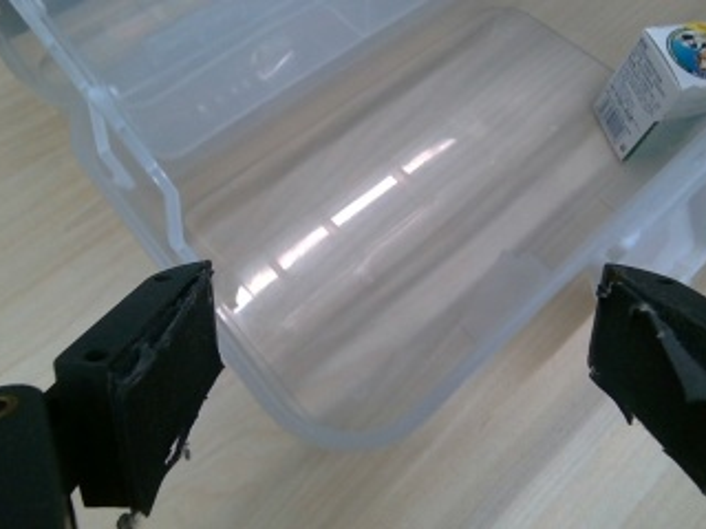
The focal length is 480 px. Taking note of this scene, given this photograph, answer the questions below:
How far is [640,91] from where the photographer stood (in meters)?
0.268

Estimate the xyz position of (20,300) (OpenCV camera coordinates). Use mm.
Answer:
(-188, 21, 273)

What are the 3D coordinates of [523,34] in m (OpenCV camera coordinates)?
(0.128, -0.172, 0.353)

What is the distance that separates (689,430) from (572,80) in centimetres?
32.2

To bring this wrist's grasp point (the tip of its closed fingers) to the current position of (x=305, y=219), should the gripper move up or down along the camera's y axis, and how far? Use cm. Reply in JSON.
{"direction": "up", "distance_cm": 3.5}

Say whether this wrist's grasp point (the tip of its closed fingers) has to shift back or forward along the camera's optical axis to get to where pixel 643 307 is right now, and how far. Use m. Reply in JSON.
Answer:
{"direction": "back", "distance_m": 0.034}

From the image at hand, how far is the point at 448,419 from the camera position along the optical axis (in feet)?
0.790

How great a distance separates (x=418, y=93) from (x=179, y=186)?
0.561 ft

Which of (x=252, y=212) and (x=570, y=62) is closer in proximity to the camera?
(x=252, y=212)

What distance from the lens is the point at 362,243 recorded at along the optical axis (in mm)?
283

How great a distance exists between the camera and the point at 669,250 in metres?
0.208

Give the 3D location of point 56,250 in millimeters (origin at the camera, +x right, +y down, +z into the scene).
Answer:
(-176, -9, 286)

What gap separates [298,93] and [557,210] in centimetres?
18.8

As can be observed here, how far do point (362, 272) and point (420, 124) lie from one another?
0.114m

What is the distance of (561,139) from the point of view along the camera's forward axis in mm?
311

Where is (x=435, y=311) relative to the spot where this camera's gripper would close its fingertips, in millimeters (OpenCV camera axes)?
(34, 19, 151)

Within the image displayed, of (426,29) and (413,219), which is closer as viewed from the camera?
(413,219)

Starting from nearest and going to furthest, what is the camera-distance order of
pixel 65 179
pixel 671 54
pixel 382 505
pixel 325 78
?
pixel 382 505 < pixel 671 54 < pixel 65 179 < pixel 325 78

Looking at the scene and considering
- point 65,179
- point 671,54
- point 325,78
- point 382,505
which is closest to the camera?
point 382,505

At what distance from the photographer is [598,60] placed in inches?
13.37

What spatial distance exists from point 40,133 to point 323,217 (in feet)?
0.666

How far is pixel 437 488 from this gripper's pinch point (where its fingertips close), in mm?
155

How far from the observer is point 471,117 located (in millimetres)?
320

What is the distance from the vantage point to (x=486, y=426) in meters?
0.239

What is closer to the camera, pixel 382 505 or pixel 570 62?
pixel 382 505

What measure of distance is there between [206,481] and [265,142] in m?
0.204

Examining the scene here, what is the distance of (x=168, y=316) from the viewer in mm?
79
